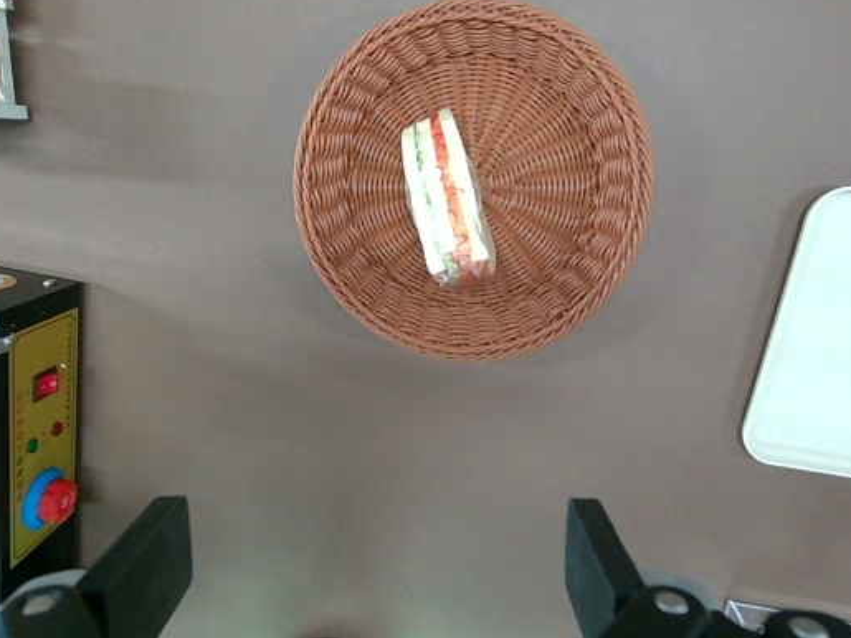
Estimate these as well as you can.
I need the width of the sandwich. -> 2.0 inches
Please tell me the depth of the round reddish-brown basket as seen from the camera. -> 21.9 inches
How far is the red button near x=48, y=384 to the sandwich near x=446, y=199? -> 16.3 inches
